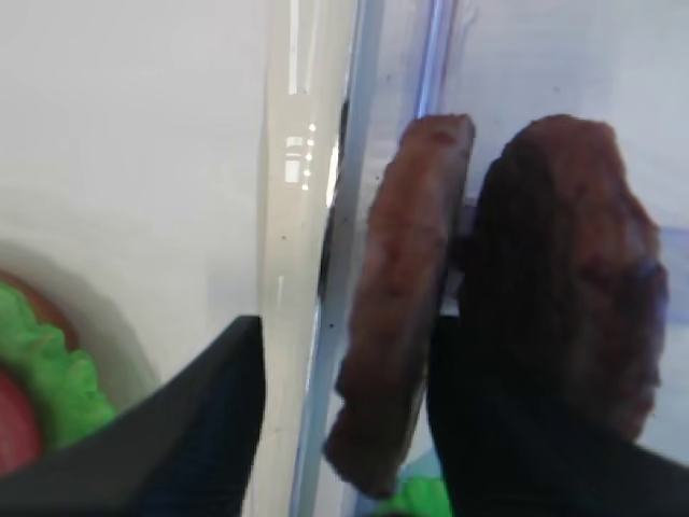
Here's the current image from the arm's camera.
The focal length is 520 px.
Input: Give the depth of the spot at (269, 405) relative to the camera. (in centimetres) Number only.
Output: 19
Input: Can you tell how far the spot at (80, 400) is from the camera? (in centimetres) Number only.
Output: 17
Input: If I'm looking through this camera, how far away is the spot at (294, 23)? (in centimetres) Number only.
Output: 17
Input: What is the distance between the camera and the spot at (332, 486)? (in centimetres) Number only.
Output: 20
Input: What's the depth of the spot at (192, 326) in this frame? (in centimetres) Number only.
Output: 19
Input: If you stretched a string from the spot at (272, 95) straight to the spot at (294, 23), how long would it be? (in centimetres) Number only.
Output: 2
